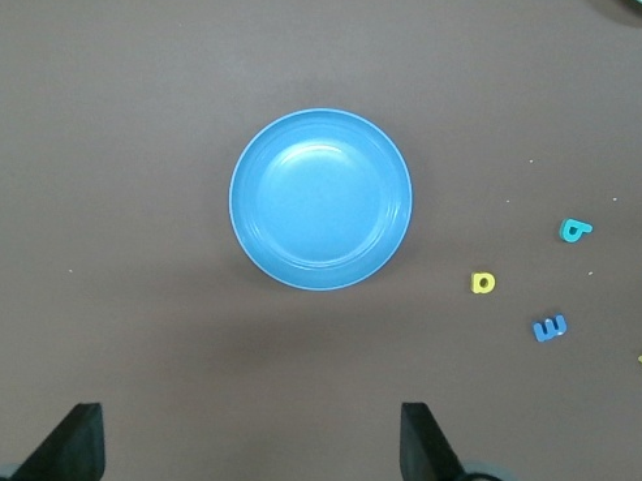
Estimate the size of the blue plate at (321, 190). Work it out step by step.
Physical size ≈ 19.7 cm
Edges: (256, 264), (385, 135)
Size in the image = √((385 − 256)² + (264 − 135)²) = 182 px
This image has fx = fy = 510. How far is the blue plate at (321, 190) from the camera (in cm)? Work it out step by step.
Distance from the camera = focal length × physical size / size in the image = 510 × 19.7 / 182 = 55.2 cm
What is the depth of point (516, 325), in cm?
59.0
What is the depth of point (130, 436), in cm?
61.0
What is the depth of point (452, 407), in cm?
60.4
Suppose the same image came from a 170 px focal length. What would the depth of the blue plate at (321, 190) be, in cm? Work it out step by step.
Distance from the camera = focal length × physical size / size in the image = 170 × 19.7 / 182 = 18.4 cm
